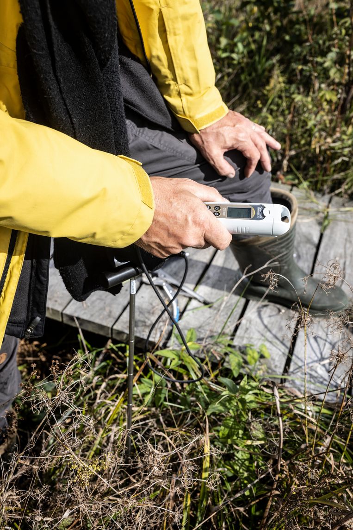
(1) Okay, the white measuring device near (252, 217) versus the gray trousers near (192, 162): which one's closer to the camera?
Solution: white measuring device
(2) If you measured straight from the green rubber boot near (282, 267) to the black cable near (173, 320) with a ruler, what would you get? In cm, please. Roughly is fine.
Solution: 53
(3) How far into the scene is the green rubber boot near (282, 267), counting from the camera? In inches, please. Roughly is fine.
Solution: 62
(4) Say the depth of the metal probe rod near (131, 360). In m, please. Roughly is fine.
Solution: 1.20
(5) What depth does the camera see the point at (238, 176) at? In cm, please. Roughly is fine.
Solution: 137
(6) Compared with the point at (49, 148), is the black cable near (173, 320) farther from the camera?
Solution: Yes.
